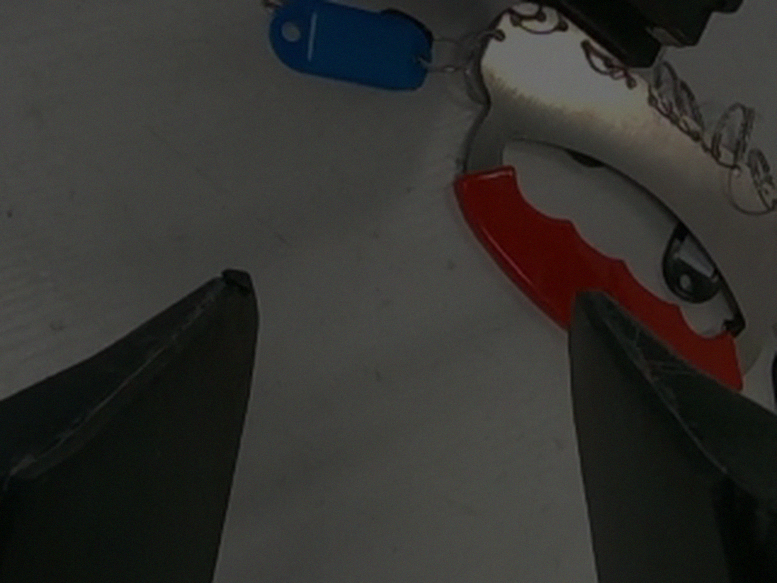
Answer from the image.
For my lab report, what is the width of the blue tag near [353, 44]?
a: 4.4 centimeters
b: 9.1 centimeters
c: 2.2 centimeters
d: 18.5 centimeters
c

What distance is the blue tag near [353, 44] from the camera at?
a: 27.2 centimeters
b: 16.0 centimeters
a

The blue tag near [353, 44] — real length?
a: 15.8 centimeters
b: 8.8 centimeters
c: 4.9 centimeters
c

